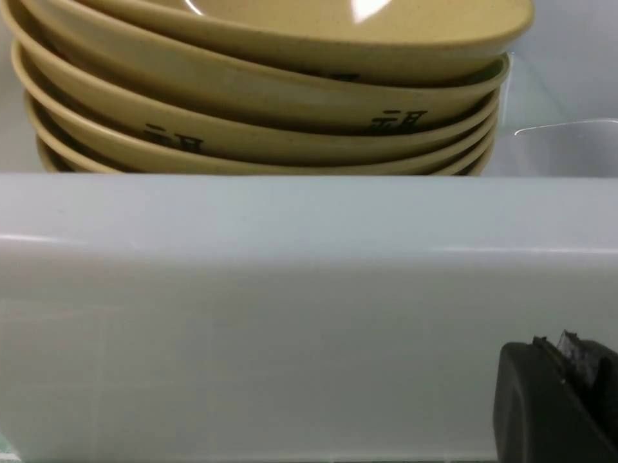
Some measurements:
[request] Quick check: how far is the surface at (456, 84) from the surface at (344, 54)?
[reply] 5.4 cm.
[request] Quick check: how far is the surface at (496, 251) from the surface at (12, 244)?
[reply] 9.7 cm.
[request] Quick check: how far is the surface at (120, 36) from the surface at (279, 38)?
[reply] 4.6 cm.
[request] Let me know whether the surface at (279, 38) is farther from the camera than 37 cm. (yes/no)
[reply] No.
